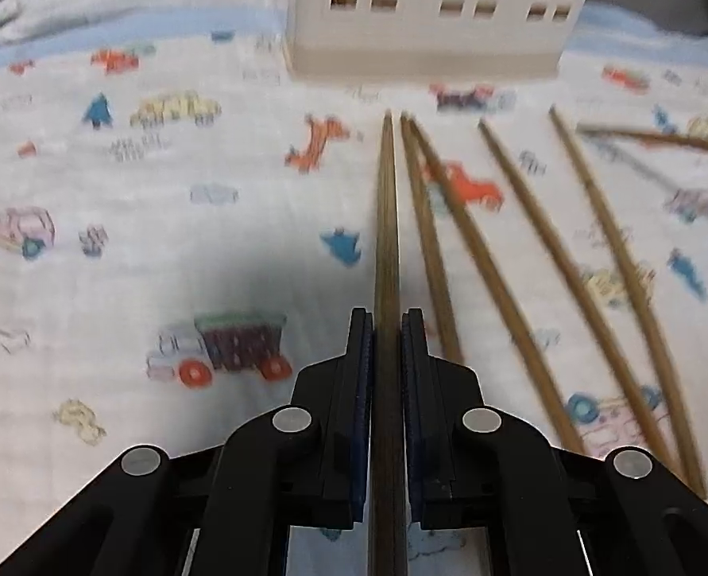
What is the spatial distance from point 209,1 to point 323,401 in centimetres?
30.9

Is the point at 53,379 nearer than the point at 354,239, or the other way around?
the point at 53,379

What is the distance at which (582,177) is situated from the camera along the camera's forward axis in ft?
0.796

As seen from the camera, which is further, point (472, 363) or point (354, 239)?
point (354, 239)

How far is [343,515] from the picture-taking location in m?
0.074

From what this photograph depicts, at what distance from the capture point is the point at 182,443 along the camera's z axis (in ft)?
0.501

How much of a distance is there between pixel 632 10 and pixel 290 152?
41.8cm

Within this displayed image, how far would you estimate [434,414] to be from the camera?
8.7 cm

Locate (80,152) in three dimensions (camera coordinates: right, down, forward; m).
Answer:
(-0.141, -0.062, 0.215)

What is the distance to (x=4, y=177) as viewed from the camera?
0.656ft

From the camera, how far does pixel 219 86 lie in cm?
25.4

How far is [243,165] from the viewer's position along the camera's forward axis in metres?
0.223

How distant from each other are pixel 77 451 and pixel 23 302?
0.068m

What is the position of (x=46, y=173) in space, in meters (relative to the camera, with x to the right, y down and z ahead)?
(-0.155, -0.050, 0.205)

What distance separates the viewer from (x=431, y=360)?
0.104 m

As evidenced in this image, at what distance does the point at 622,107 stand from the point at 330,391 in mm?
315

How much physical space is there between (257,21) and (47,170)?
0.178 metres

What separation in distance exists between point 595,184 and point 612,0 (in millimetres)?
294

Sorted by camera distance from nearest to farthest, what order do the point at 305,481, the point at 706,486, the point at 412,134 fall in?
the point at 305,481 → the point at 706,486 → the point at 412,134

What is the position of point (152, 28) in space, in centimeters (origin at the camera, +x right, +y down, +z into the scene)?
(-14.1, -16.8, 27.7)

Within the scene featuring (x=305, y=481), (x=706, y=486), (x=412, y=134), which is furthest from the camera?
(x=412, y=134)

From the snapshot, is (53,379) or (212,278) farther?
(212,278)

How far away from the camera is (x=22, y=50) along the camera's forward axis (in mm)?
257
